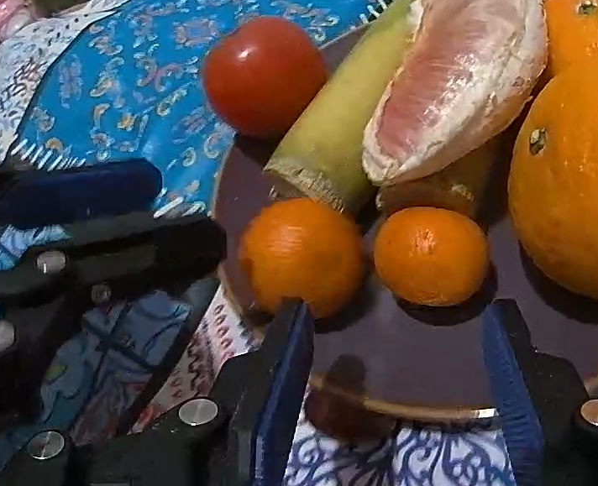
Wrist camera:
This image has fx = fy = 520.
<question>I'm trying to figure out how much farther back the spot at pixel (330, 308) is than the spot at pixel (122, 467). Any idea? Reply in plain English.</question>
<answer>The difference in camera distance, the spot at pixel (330, 308) minus the spot at pixel (122, 467), is 0.080 m.</answer>
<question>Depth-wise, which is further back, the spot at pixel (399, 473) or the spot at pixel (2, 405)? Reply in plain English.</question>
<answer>Looking at the spot at pixel (399, 473) and the spot at pixel (2, 405), the one further back is the spot at pixel (399, 473).</answer>
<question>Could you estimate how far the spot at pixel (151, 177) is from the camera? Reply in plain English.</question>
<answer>Seen from the camera, the spot at pixel (151, 177) lies at a depth of 0.170 m.</answer>
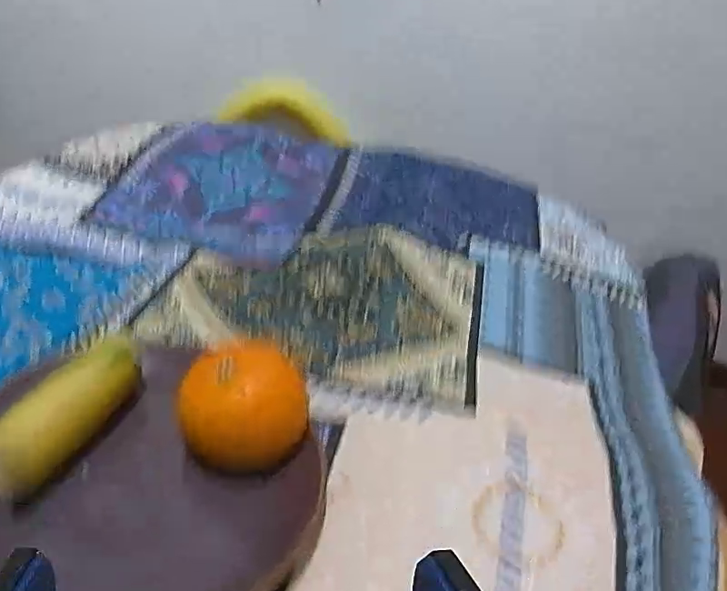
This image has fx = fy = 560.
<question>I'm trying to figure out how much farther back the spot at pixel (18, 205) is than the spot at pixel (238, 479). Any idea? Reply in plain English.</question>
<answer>The difference in camera distance, the spot at pixel (18, 205) minus the spot at pixel (238, 479), is 0.217 m.</answer>
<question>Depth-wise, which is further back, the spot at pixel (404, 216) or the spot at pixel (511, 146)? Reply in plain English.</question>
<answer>Looking at the spot at pixel (404, 216) and the spot at pixel (511, 146), the one further back is the spot at pixel (511, 146).</answer>
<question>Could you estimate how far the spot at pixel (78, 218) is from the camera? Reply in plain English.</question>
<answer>Seen from the camera, the spot at pixel (78, 218) lies at a depth of 0.470 m.</answer>
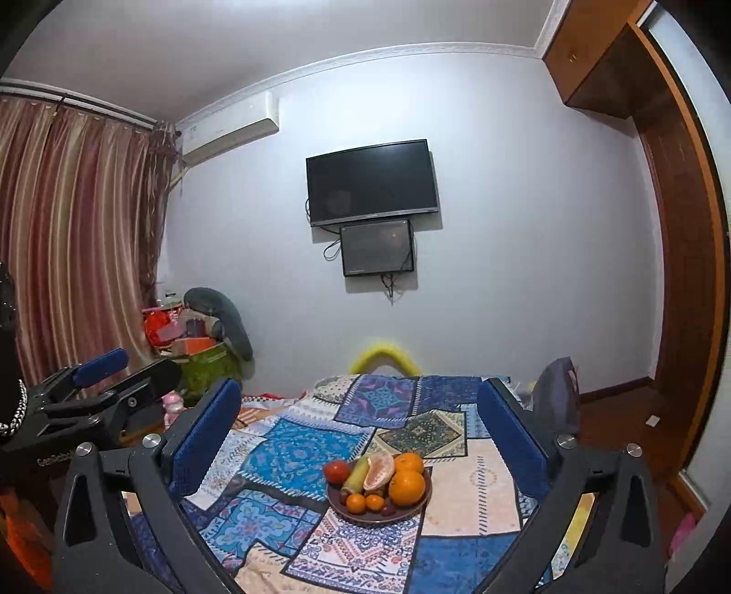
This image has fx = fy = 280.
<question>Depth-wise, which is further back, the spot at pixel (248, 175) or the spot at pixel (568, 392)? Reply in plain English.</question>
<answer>Looking at the spot at pixel (248, 175) and the spot at pixel (568, 392), the one further back is the spot at pixel (248, 175).</answer>
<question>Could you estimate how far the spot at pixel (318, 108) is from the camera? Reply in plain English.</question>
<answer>Seen from the camera, the spot at pixel (318, 108) lies at a depth of 1.541 m.</answer>
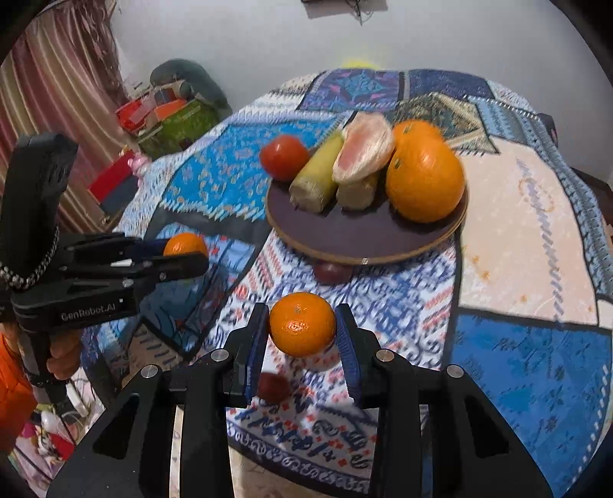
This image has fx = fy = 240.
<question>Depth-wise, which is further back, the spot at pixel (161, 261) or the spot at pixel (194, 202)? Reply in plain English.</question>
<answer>Looking at the spot at pixel (161, 261) and the spot at pixel (194, 202), the one further back is the spot at pixel (194, 202).</answer>
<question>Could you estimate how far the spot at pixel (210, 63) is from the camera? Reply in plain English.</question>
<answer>Seen from the camera, the spot at pixel (210, 63) lies at a depth of 1.082 m.</answer>
